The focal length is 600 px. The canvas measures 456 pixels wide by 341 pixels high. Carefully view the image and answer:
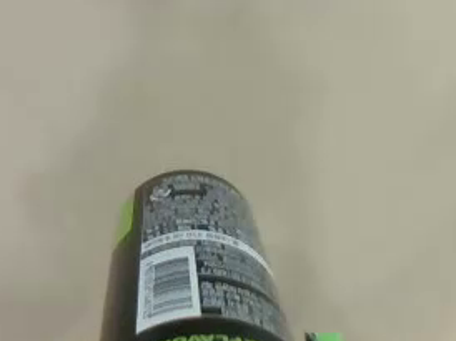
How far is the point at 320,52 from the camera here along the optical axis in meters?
0.319

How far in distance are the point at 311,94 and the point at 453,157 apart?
97 millimetres

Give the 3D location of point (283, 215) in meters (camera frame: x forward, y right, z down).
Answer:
(0.330, 0.031, 0.025)

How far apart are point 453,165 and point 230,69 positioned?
146 millimetres

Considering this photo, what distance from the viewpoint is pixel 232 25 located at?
1.014ft

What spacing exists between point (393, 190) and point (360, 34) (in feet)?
0.299

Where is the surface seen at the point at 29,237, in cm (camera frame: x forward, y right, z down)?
(30.8, -10.6, 3.5)

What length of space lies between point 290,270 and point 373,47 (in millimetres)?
134

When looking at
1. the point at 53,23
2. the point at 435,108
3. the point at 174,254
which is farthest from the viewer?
the point at 435,108

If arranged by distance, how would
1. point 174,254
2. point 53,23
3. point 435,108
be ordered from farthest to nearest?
point 435,108 > point 53,23 > point 174,254

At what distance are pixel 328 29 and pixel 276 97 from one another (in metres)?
0.047

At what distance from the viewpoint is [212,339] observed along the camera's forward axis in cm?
12.4

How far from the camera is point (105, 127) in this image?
30.6cm

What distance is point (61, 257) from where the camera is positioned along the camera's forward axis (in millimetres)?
313

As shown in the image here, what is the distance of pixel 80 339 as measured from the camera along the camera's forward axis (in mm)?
322

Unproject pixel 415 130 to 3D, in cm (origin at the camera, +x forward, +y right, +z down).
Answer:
(33.6, 10.8, -2.4)

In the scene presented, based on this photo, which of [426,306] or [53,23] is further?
[426,306]

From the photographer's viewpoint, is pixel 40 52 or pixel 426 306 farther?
pixel 426 306

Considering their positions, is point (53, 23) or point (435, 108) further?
point (435, 108)

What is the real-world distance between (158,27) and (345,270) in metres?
0.172

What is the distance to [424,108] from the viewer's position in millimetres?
335

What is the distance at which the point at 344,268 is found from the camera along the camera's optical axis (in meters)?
0.342

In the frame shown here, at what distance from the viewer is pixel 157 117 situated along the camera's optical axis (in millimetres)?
310
